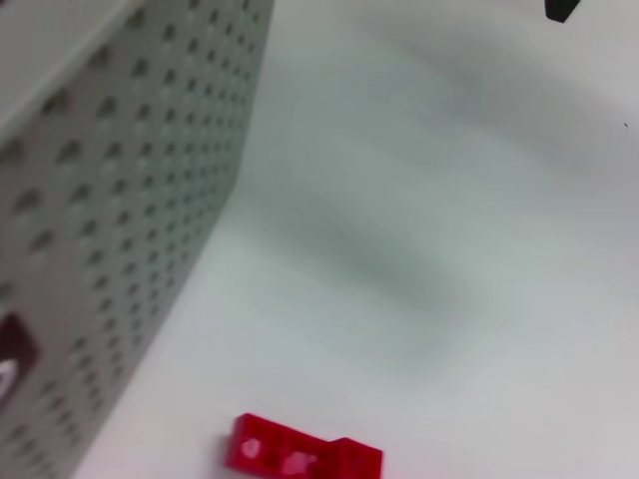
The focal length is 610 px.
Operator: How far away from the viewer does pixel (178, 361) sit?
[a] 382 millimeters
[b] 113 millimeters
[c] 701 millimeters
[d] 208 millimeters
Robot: d
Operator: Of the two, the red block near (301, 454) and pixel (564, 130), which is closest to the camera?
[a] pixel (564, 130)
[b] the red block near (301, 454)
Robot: b
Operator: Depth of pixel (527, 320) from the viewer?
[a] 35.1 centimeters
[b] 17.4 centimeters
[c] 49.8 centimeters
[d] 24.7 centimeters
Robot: d
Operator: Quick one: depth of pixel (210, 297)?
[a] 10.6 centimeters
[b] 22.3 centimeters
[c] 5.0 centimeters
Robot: b
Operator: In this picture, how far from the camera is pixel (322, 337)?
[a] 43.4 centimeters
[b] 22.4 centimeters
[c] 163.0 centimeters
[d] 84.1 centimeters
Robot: b
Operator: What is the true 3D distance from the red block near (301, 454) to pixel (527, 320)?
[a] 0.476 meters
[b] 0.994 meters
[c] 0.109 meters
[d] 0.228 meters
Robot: c
